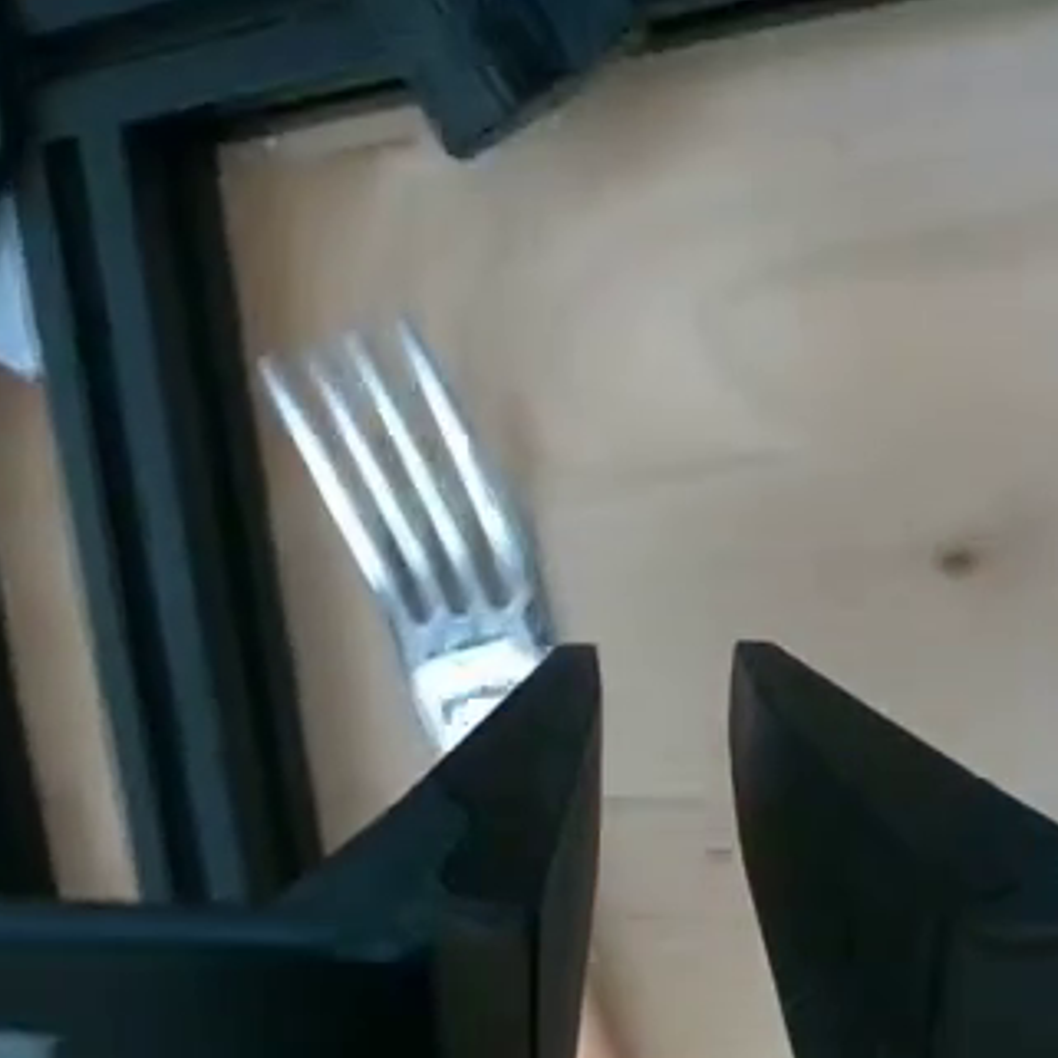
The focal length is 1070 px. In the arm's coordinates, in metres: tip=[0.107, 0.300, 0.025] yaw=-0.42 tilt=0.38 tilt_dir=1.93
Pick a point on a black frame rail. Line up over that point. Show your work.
Black frame rail: at (60, 90)
Where the gripper would land: (699, 635)
Offset right in the picture ≈ -0.081 m
Offset up in the picture ≈ 0.070 m
Picture right, in the arm's axes = (cos(yaw), sin(yaw)) = (cos(-0.42), sin(-0.42)) = (0.913, -0.408)
Picture up, in the arm's axes = (-sin(yaw), cos(yaw)) = (0.408, 0.913)
Move = offset right × picture right + offset up × picture up = -0.081 × (0.913, -0.408) + 0.070 × (0.408, 0.913) = (-0.045, 0.097) m
New position = tip + move = (0.107, 0.300) + (-0.045, 0.097) = (0.062, 0.397) m
Distance to move = √((-0.045)² + 0.097²) = 0.107 m
Lined up before moving (within 0.02 m)? 0.107 ≥ 0.02, so no
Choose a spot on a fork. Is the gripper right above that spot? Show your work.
Fork: at (449, 571)
Where the gripper would land: (699, 635)
Offset right in the picture ≈ -0.035 m
Offset up in the picture ≈ 0.007 m
Picture right, in the arm's axes = (cos(yaw), sin(yaw)) = (cos(-0.42), sin(-0.42)) = (0.913, -0.408)
Picture up, in the arm's axes = (-sin(yaw), cos(yaw)) = (0.408, 0.913)
Move = offset right × picture right + offset up × picture up = -0.035 × (0.913, -0.408) + 0.007 × (0.408, 0.913) = (-0.029, 0.021) m
New position = tip + move = (0.107, 0.300) + (-0.029, 0.021) = (0.078, 0.321) m
Distance to move = √((-0.029)² + 0.021²) = 0.036 m
Lined up (within 0.02 m)? 0.036 ≥ 0.02, so no
